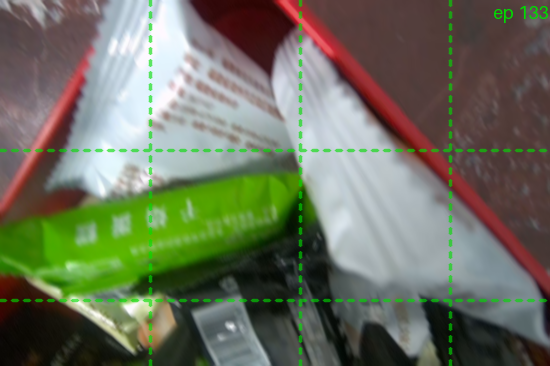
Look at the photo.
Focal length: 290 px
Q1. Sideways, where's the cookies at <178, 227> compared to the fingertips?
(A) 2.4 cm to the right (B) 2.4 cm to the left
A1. B

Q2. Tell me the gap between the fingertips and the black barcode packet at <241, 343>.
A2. 2.0 cm.

